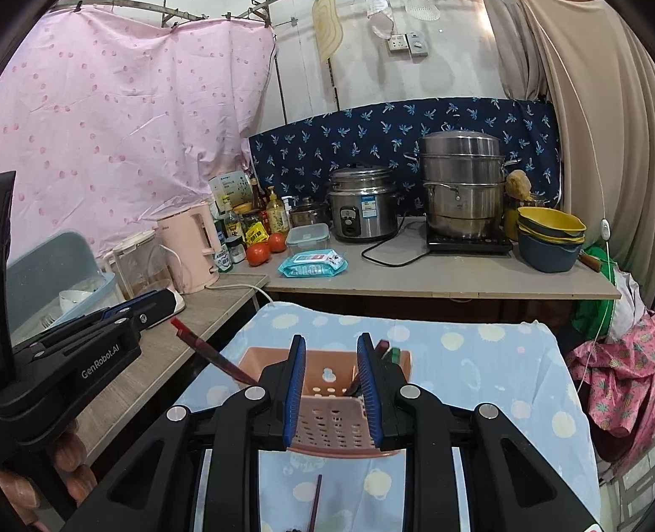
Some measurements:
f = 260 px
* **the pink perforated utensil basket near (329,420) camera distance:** 240 mm
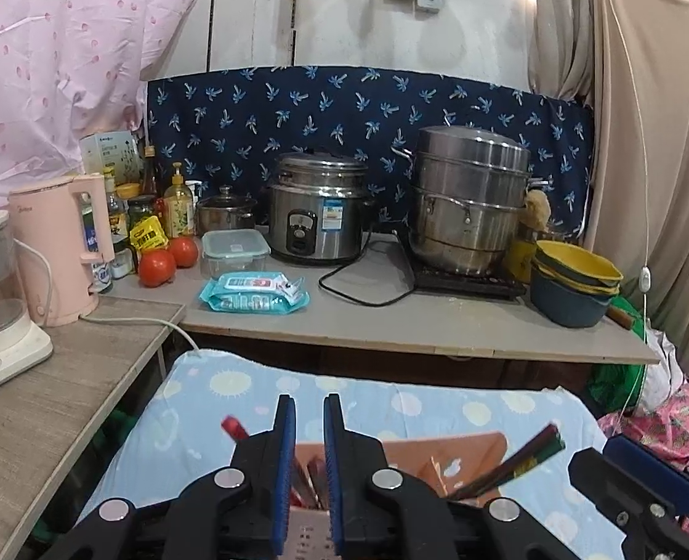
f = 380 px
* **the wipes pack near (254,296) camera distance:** 681 mm
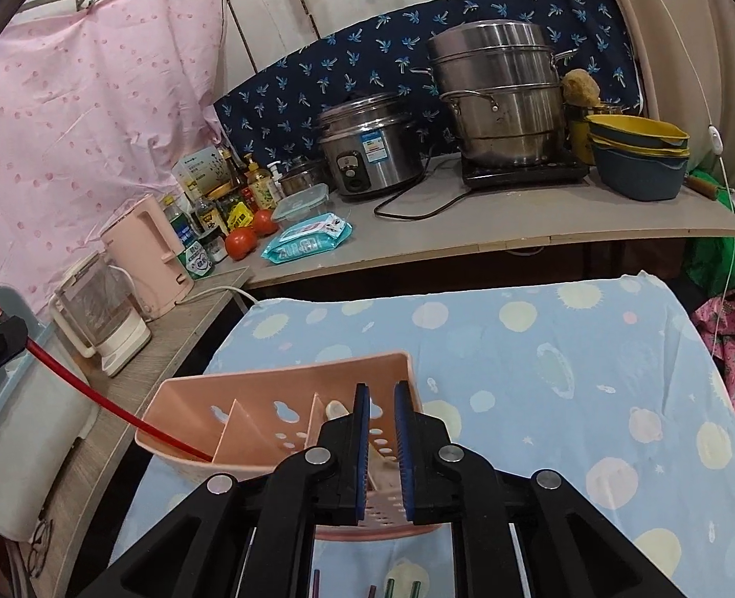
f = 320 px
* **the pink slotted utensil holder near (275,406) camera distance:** 196 mm
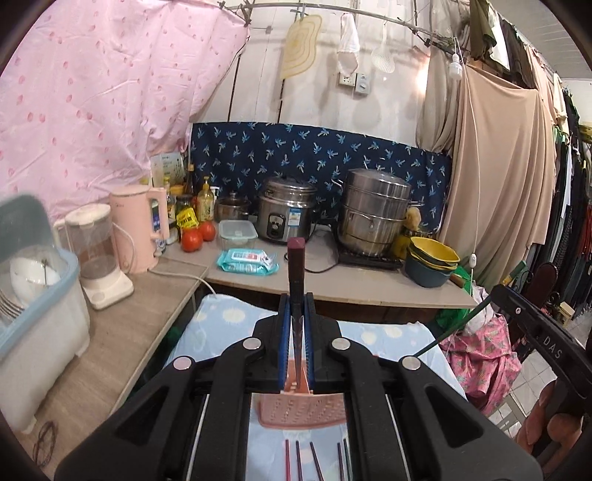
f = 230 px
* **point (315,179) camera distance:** 1138 mm
